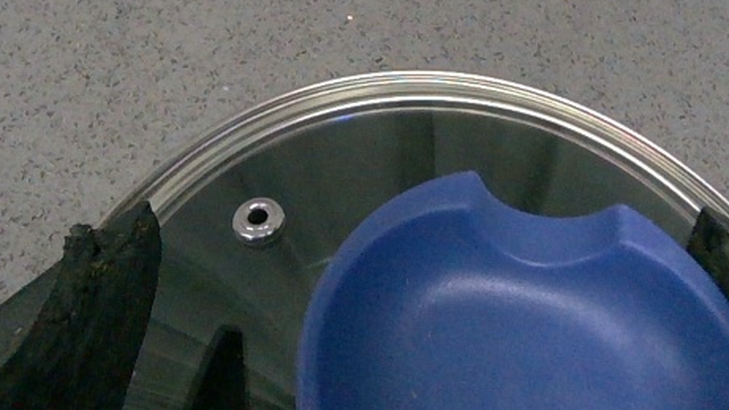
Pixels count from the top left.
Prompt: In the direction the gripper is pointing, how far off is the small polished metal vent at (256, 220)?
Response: approx. 2.0 inches

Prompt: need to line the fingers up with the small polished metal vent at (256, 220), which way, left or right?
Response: left

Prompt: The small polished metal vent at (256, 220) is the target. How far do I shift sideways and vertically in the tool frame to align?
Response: left by 1.5 inches, down by 1.6 inches

